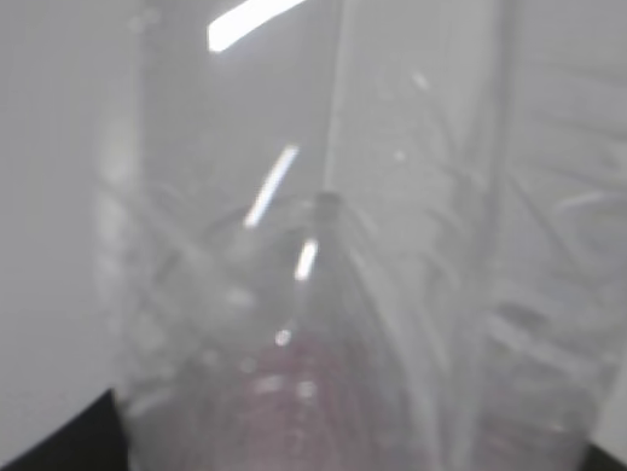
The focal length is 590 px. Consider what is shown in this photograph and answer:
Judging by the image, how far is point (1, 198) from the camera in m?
0.348

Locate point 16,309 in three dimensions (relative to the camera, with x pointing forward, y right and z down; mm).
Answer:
(345, -170, 42)

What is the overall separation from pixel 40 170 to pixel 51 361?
0.110m

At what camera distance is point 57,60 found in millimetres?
341

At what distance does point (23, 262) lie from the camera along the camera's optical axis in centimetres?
34.8

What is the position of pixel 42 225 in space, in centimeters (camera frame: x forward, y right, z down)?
(35.1, -15.9, -0.6)

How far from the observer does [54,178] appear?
1.154ft

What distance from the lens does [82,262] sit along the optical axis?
13.66 inches

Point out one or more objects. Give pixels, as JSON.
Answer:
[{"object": "bottle", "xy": [349, 285]}]

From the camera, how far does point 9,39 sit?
1.108 feet

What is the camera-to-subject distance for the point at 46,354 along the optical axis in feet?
1.135

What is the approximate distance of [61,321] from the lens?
349 millimetres
